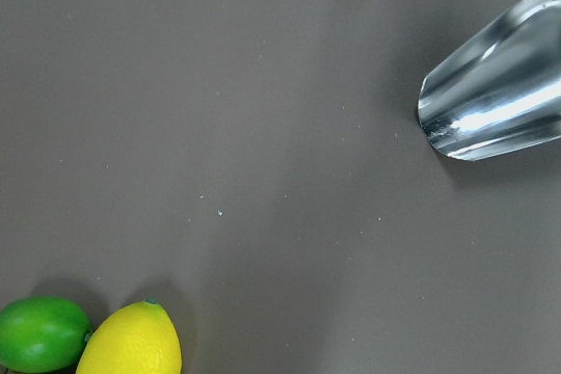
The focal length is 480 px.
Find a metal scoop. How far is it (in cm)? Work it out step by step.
Location: (512, 90)
Edges: (501, 14), (540, 144)
Apparent span = √((540 − 501)² + (144 − 14)²) = 136 px
True span ≈ 9.4 cm
Depth = focal length × true span / apparent span = 480 × 9.4 / 136 = 33.2 cm
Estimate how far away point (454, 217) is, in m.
0.339
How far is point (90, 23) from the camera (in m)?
0.405
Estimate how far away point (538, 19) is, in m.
0.322
